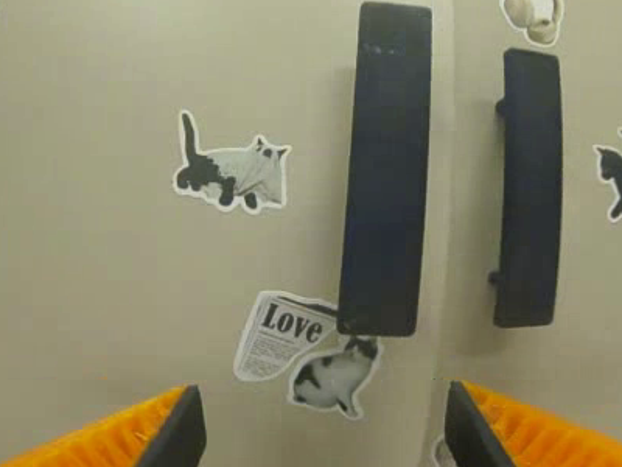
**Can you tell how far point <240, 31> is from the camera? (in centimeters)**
24.0

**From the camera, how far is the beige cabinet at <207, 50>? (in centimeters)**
23.8

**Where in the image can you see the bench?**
not in frame

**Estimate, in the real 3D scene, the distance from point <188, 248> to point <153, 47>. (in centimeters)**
12.0

